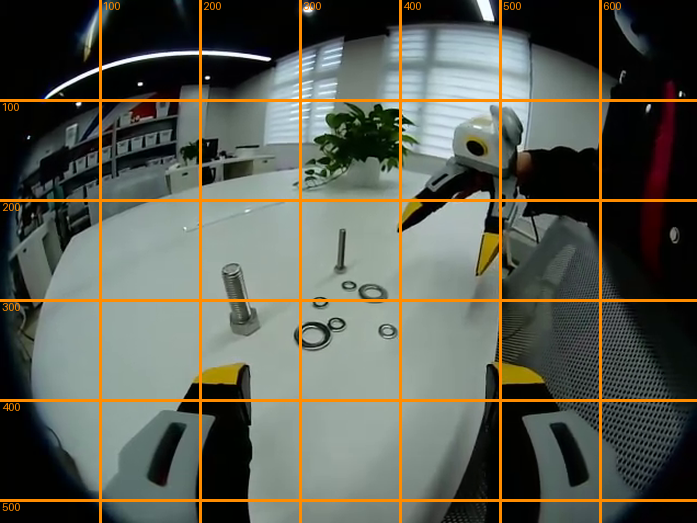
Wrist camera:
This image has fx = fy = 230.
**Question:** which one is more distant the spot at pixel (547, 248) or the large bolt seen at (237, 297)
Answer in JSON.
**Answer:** {"answer": "spot at pixel (547, 248)"}

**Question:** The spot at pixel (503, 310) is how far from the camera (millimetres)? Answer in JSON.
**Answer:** {"answer_mm": 286}

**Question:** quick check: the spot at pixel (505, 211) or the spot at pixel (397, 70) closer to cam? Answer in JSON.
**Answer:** {"answer": "spot at pixel (505, 211)"}

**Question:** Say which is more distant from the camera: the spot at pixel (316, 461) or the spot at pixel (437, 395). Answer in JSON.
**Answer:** {"answer": "spot at pixel (437, 395)"}

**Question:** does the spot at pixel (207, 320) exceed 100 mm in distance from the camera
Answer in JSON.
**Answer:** {"answer": true}

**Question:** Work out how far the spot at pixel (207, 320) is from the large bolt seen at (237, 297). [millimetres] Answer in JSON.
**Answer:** {"answer_mm": 66}

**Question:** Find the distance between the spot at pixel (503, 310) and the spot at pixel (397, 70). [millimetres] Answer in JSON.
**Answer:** {"answer_mm": 3111}

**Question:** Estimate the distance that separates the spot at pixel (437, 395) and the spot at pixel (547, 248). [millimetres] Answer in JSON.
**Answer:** {"answer_mm": 272}

